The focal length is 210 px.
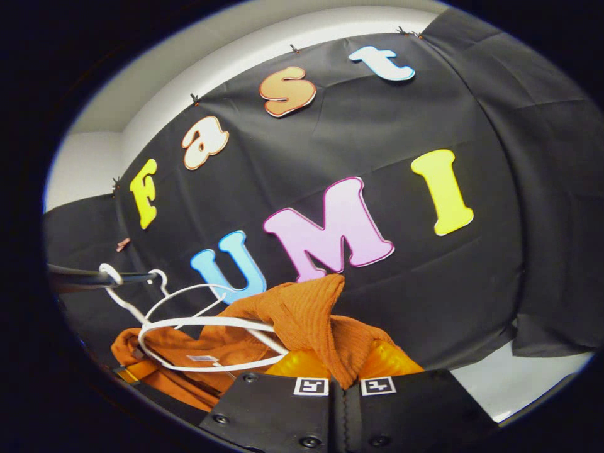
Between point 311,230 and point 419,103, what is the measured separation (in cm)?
63.7

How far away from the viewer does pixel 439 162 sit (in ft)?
1.636

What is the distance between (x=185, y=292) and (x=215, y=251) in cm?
32.6

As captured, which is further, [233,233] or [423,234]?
[233,233]

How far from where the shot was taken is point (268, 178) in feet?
2.134

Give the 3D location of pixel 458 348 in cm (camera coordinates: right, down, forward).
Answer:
(68.5, 66.1, 55.0)

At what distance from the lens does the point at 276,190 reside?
0.645 metres

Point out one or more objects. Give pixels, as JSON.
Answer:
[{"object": "hanger", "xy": [202, 343]}, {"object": "sweater", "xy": [310, 320]}]

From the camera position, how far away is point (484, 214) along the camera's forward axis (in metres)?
0.475

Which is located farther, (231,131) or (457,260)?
(231,131)

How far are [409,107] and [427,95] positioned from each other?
0.375 feet

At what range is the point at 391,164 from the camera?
0.543 metres

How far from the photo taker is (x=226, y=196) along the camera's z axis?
0.690 meters

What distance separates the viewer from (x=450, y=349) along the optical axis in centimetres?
55.9

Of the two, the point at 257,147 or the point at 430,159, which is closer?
the point at 430,159

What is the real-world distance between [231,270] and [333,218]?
0.436 meters

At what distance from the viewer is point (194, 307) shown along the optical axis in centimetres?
78.5

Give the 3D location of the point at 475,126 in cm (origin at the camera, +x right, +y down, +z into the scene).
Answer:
(59.4, -43.3, 43.1)
